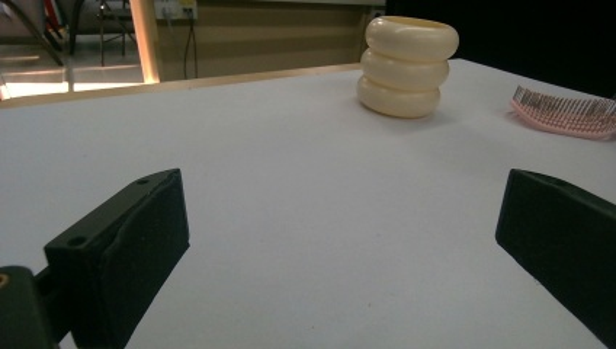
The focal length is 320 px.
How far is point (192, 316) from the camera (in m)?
0.147
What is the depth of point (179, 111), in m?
0.346
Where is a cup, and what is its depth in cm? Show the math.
Position in the image: (411, 67)
Endpoints: (360, 59), (448, 75)
Apparent span = √((448 − 360)² + (75 − 59)²) = 89 px
True span ≈ 10.1 cm
Depth = focal length × true span ÷ apparent span = 320 × 10.1 ÷ 89 = 36.3 cm
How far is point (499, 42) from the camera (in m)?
1.063
